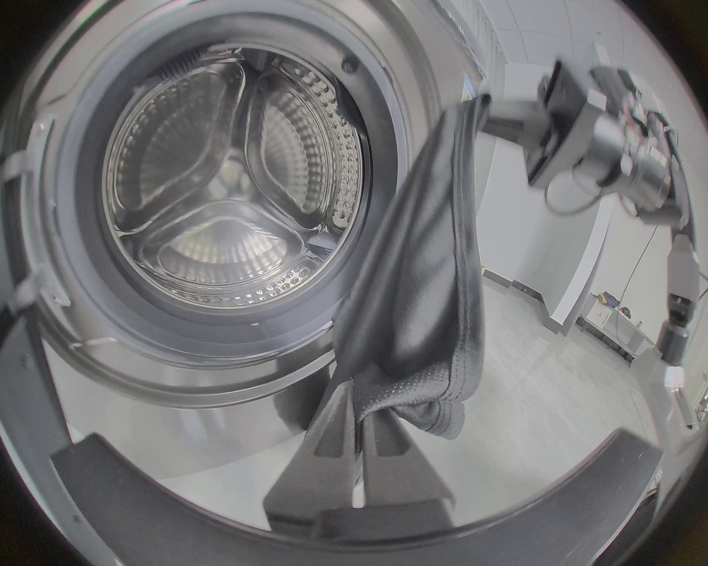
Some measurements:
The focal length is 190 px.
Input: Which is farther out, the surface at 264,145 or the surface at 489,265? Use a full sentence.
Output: Of the pair the surface at 264,145 and the surface at 489,265, the one farther out is the surface at 489,265.
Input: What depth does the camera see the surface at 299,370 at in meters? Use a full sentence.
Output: The surface at 299,370 has a depth from the camera of 0.240 m.
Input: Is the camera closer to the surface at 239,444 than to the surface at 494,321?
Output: Yes
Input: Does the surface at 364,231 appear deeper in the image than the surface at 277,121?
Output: No
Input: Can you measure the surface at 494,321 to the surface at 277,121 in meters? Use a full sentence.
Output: From the surface at 494,321 to the surface at 277,121 it is 1.441 m.
